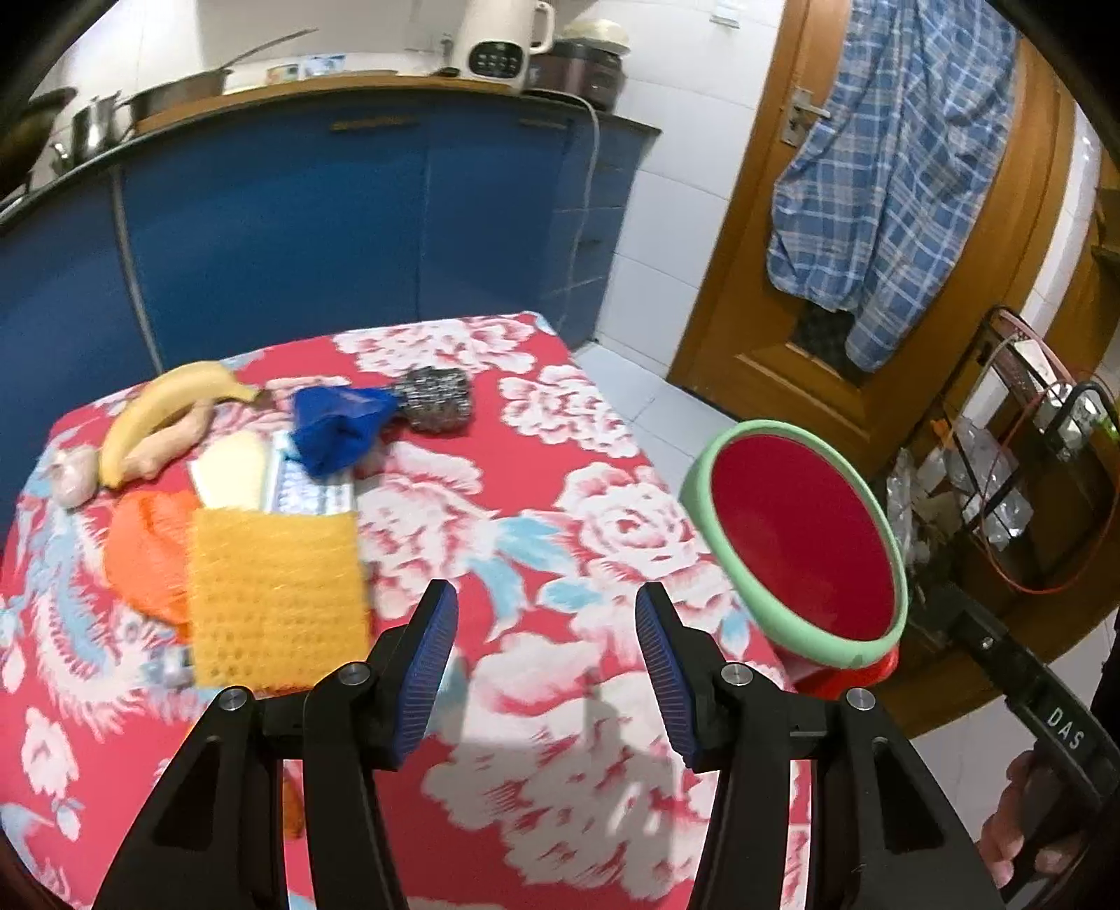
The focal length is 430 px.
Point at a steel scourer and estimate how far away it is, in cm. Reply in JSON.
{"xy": [438, 396], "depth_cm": 25.9}
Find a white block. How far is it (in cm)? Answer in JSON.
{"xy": [232, 470], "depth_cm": 20.8}
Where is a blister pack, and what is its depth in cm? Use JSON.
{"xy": [309, 491], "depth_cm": 19.9}
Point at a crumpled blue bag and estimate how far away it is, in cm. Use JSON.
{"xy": [340, 428], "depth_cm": 20.6}
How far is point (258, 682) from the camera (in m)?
0.13
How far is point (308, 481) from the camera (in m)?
0.20
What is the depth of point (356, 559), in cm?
16.6
